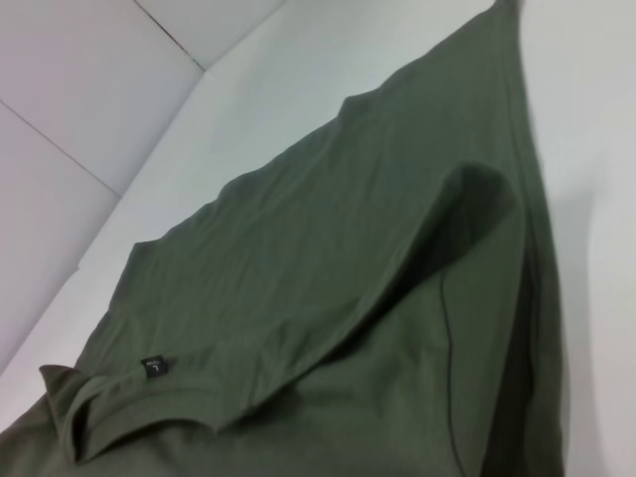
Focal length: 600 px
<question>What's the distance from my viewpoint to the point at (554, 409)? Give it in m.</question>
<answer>0.24m</answer>
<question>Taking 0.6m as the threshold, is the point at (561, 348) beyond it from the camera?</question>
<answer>no</answer>
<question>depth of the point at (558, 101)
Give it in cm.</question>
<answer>36cm</answer>
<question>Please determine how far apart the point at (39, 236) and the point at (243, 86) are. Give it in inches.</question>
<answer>17in</answer>
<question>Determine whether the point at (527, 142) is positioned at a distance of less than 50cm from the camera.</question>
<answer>yes</answer>
